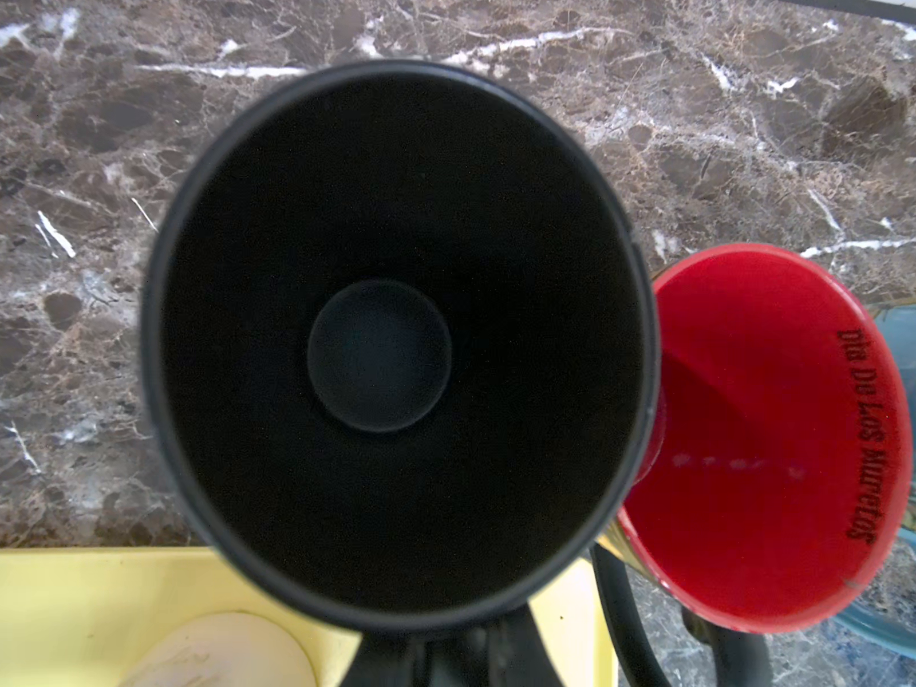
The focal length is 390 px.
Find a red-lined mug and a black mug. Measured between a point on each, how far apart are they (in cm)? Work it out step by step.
Red-lined mug: pixel (759, 518), depth: about 14.4 cm
Black mug: pixel (401, 332), depth: about 15.5 cm
Gap across the image: about 15.0 cm
Depth gap = 15.5 - 14.4 = 1.1 cm
Distance = sqrt(gap across the image^2 + depth gap^2) = sqrt(15.0^2 + 1.1^2) = 15.0 cm
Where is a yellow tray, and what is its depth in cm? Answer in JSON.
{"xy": [26, 616], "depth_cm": 16.7}
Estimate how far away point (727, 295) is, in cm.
14.0
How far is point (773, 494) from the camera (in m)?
0.146
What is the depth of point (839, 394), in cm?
13.3
